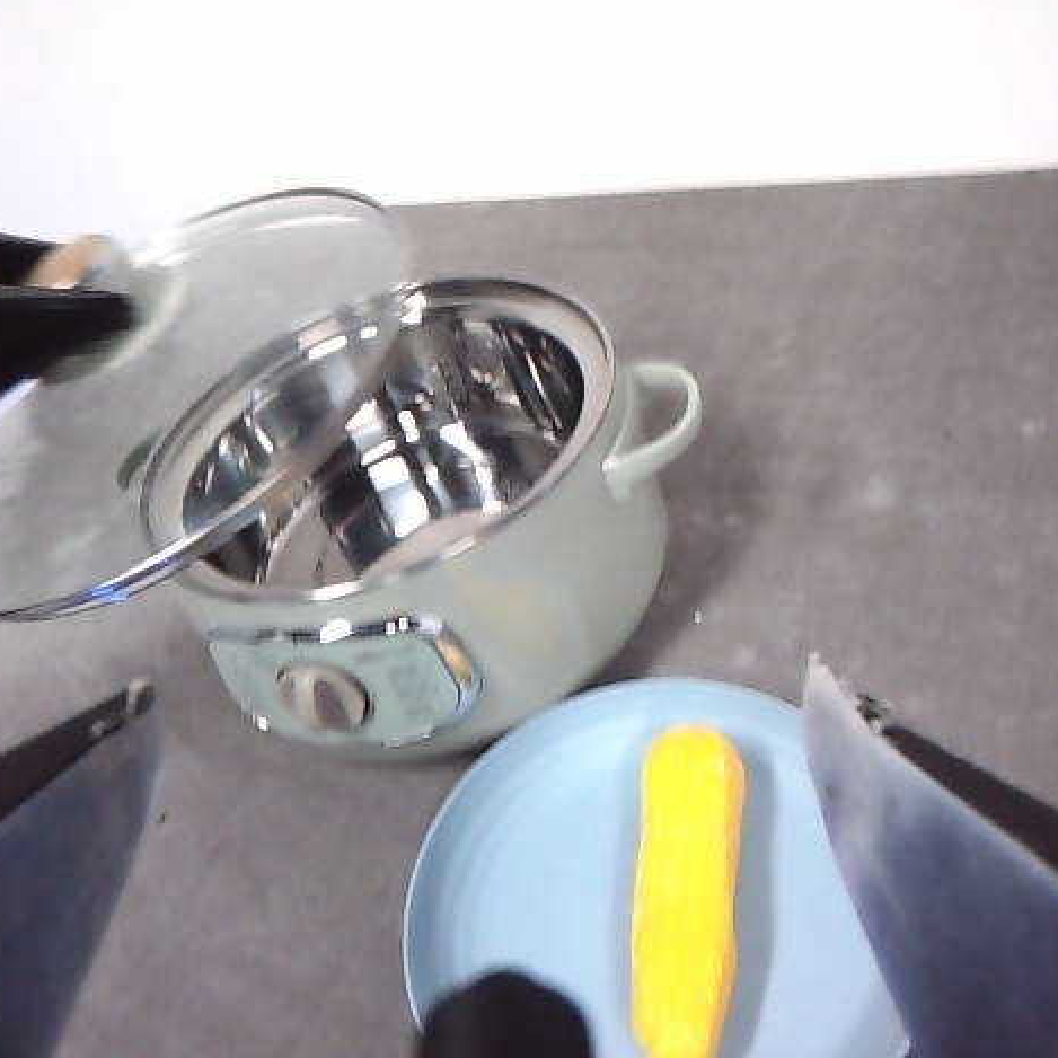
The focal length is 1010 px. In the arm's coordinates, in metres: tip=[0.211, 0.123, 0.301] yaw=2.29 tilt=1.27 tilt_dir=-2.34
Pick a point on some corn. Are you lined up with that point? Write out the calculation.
Corn: at (686, 880)
Spot straight below the gripper: below the image
Gap right in the image ≈ 0.009 m
Gap up in the image ≈ 0.127 m
Image right, in the arm's axes = (cos(yaw), sin(yaw)) = (cos(2.29), sin(2.29)) = (-0.659, 0.752)
Image up, in the arm's axes = (-sin(yaw), cos(yaw)) = (-0.752, -0.659)
Move = gap right * image right + gap up * image up = 0.009 * (-0.659, 0.752) + 0.127 * (-0.752, -0.659) = (-0.101, -0.077) m
Target = tip + move = (0.211, 0.123) + (-0.101, -0.077) = (0.110, 0.046) m
Distance to move = sqrt((-0.101)^2 + (-0.077)^2) = 0.127 m
Lined up (within 0.02 m)? 0.127 >= 0.02, so no
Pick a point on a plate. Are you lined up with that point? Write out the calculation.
Plate: at (517, 880)
Spot straight below the gripper: below the image
Gap right in the image ≈ -0.061 m
Gap up in the image ≈ 0.158 m
Image right, in the arm's axes = (cos(yaw), sin(yaw)) = (cos(2.29), sin(2.29)) = (-0.659, 0.752)
Image up, in the arm's axes = (-sin(yaw), cos(yaw)) = (-0.752, -0.659)
Move = gap right * image right + gap up * image up = -0.061 * (-0.659, 0.752) + 0.158 * (-0.752, -0.659) = (-0.079, -0.150) m
Target = tip + move = (0.211, 0.123) + (-0.079, -0.150) = (0.132, -0.027) m
Distance to move = sqrt((-0.079)^2 + (-0.150)^2) = 0.170 m
Lined up (within 0.02 m)? 0.170 >= 0.02, so no
